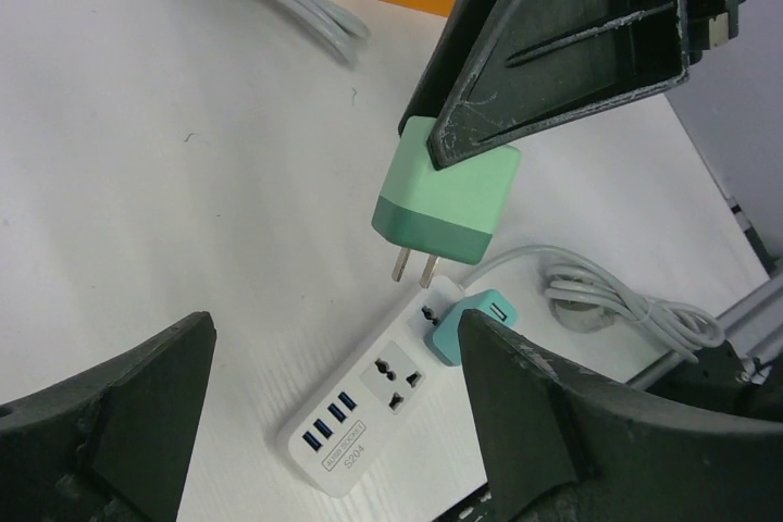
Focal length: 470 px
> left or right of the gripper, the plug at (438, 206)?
Right.
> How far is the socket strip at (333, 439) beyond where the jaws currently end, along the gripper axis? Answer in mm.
Approx. 14 millimetres.
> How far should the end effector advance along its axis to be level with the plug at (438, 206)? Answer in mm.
Approx. 39 millimetres.
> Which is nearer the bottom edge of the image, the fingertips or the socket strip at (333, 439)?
The socket strip at (333, 439).
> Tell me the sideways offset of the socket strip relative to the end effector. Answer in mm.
Left by 3 millimetres.
